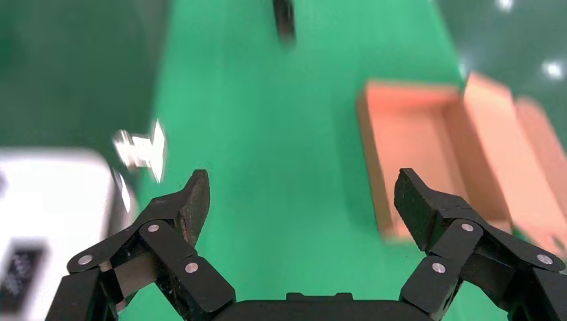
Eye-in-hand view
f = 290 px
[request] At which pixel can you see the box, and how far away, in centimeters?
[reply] <414, 154>, 48 centimetres
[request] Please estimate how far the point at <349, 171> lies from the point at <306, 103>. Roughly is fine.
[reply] Roughly 14 centimetres in a straight line.
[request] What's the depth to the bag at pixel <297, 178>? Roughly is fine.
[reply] I can't see the bag here.
